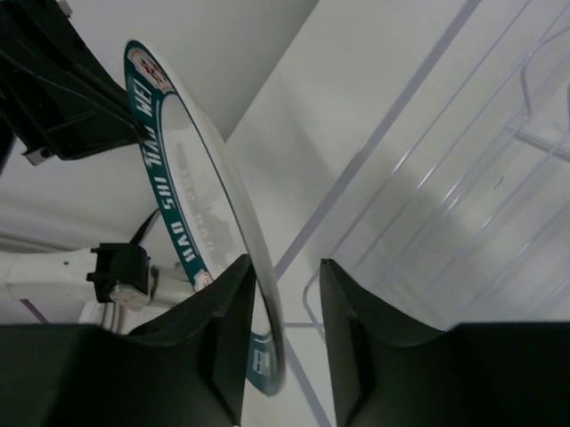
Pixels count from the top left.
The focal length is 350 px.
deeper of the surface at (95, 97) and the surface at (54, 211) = the surface at (54, 211)
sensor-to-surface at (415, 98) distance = 36.2 centimeters
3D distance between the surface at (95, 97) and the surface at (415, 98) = 29.4 centimeters
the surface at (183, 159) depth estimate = 20.5 centimeters
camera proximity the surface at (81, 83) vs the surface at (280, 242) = the surface at (81, 83)
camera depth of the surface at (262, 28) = 68.6 centimeters
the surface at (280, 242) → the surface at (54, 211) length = 61.4 centimeters
